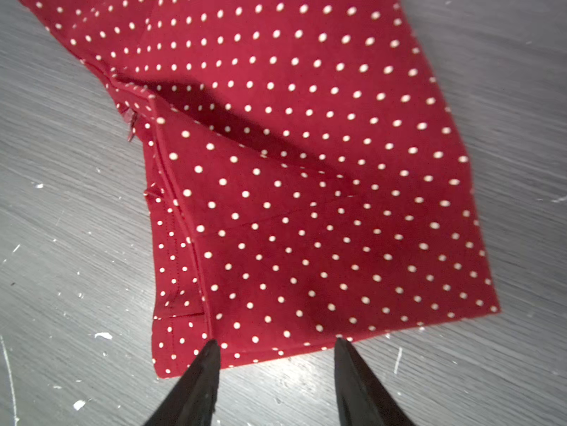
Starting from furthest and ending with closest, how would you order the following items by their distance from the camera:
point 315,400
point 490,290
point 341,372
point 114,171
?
point 114,171, point 315,400, point 490,290, point 341,372

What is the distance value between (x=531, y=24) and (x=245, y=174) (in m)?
0.197

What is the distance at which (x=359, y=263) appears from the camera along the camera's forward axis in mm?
149

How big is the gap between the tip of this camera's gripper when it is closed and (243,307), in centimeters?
5.7

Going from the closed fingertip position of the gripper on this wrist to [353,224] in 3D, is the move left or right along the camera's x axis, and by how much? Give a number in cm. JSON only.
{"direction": "right", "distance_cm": 4.7}

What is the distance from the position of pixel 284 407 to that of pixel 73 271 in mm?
200

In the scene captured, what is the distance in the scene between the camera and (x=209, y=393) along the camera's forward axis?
7.8 cm

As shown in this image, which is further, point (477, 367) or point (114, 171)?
point (114, 171)

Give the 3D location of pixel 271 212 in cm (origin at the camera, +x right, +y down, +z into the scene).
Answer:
(-0.8, 0.0, 15.5)

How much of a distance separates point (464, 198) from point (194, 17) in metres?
0.210

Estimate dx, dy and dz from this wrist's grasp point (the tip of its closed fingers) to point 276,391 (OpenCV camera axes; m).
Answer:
(-0.002, 0.068, 0.076)

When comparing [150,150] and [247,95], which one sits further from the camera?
[150,150]

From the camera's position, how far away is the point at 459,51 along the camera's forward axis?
0.514 feet

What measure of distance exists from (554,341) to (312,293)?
147mm

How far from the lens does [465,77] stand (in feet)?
0.511

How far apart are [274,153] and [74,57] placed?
19.9 centimetres

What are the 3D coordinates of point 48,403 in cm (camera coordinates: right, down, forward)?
(-20.4, 15.4, 20.0)

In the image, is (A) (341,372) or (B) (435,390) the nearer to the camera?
(A) (341,372)

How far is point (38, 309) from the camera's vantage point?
20.4 centimetres

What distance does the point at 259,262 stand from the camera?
0.500 feet

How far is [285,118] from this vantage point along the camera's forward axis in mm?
159

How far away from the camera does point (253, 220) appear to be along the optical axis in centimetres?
15.5

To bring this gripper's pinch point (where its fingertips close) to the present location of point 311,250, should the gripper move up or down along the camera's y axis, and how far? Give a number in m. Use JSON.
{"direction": "up", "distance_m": 0.029}

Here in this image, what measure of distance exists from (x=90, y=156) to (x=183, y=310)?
14.9cm

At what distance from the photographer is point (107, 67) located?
189mm

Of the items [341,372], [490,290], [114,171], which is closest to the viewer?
[341,372]

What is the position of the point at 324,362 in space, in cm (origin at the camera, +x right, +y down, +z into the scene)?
(2.8, 9.7, 16.5)
